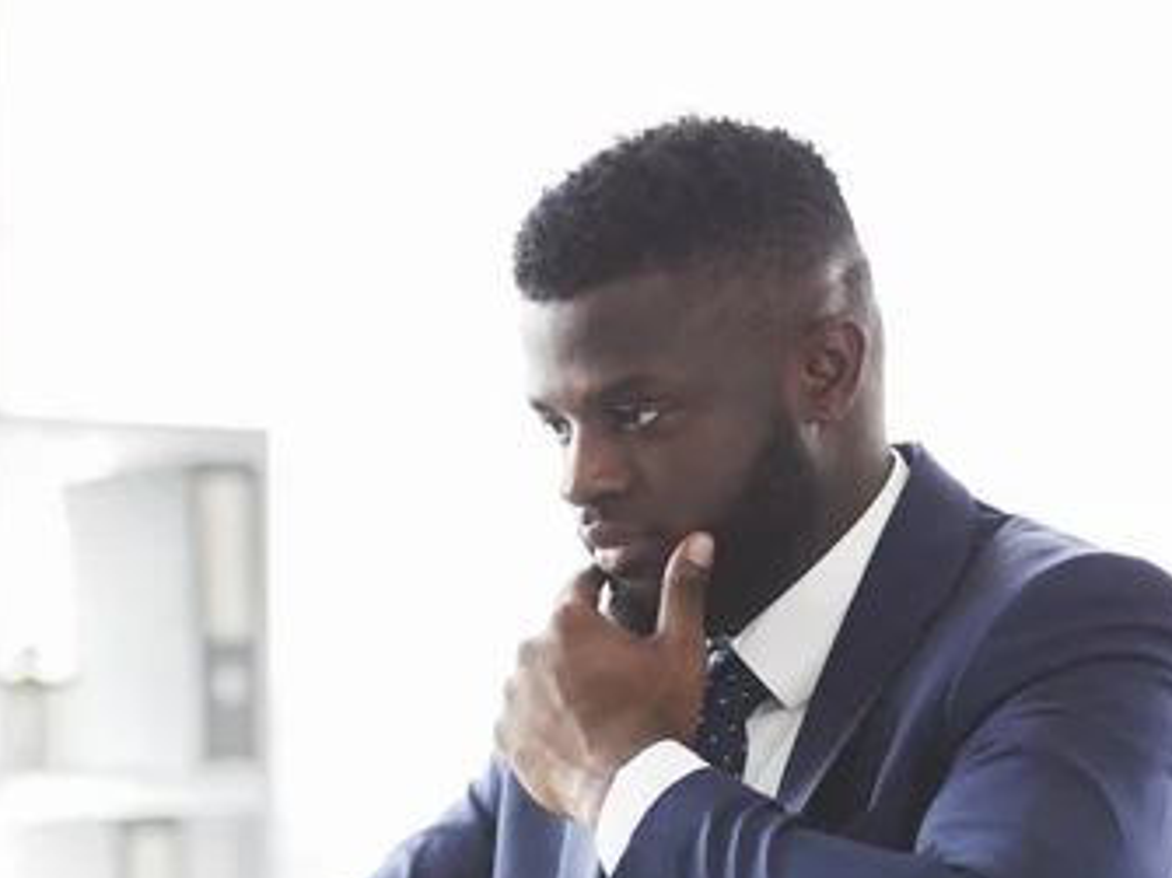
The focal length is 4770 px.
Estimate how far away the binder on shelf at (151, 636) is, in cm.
533.9
